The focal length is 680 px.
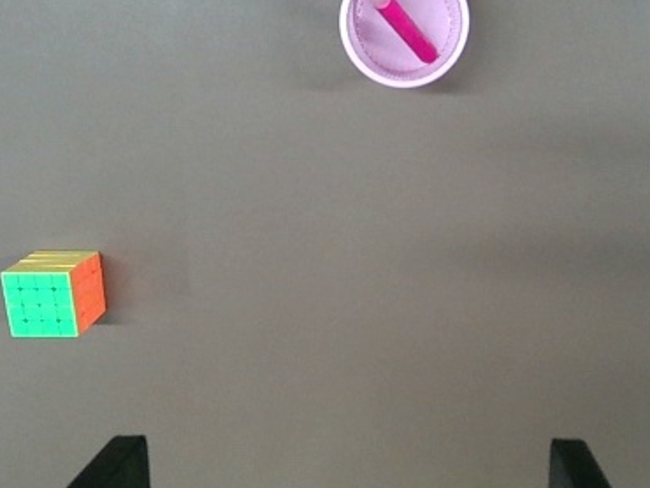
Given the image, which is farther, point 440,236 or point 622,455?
point 622,455

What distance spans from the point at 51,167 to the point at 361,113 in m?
0.280

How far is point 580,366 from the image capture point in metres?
0.620

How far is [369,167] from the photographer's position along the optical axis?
0.591m

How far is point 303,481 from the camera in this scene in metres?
0.693

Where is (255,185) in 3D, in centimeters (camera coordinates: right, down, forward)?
(-6.0, -5.2, 60.9)

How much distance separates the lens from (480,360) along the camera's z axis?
24.86 inches

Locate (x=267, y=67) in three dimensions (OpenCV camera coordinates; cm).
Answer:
(-4.7, -14.9, 57.7)

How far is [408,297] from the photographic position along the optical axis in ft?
2.040

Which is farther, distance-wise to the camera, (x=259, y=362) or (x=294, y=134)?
(x=259, y=362)

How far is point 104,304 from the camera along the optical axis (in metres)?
0.654

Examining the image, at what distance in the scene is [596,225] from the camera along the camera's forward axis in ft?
1.907

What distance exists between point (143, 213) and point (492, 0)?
0.355 metres

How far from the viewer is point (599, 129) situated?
557mm

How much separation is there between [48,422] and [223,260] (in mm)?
254

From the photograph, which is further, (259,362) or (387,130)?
(259,362)

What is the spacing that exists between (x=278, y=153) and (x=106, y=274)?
201 mm
